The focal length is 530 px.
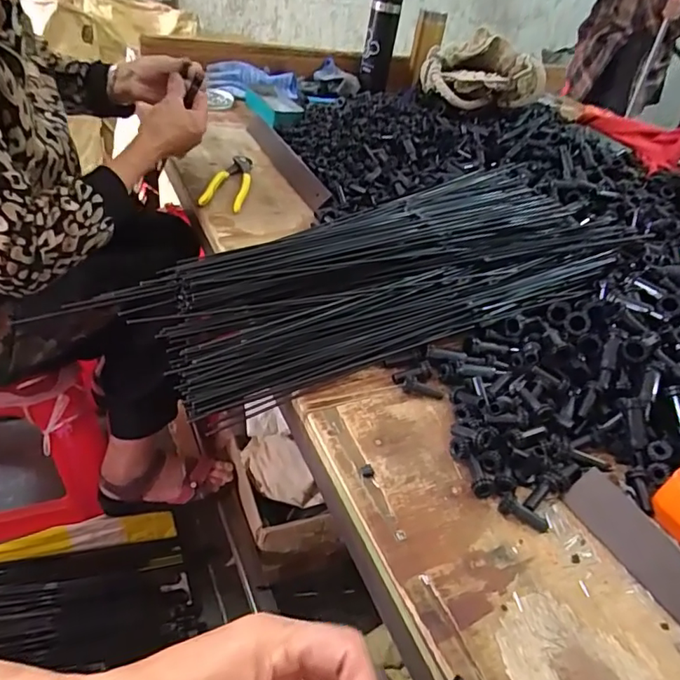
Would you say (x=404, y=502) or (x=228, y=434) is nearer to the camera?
(x=404, y=502)

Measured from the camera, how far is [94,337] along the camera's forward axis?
778mm

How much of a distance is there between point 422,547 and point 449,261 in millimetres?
347

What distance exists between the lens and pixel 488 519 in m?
0.415

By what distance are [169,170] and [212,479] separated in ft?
1.834

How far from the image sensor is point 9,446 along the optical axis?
125.5 cm

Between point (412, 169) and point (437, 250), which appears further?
point (412, 169)

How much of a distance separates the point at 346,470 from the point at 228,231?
14.91 inches

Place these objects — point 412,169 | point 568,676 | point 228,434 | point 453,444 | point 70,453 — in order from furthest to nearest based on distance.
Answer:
point 228,434 → point 70,453 → point 412,169 → point 453,444 → point 568,676

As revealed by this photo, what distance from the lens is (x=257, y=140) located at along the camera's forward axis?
921 millimetres

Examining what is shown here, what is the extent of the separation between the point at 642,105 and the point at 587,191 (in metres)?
1.727

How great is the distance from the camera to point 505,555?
0.393 meters

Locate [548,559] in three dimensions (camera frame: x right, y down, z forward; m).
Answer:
(0.155, 0.163, 0.396)

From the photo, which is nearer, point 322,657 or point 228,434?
point 322,657

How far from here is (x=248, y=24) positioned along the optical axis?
2319 millimetres

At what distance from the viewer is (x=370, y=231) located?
24.85 inches

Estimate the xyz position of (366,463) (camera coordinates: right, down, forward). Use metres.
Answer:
(0.022, 0.101, 0.435)

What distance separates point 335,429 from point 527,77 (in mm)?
896

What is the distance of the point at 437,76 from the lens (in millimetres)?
1072

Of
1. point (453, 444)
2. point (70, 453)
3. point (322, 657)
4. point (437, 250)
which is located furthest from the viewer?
point (70, 453)

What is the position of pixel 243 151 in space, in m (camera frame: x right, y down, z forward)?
(-0.160, -0.313, 0.879)

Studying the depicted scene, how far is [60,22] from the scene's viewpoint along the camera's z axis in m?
1.724

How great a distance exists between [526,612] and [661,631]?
0.310ft
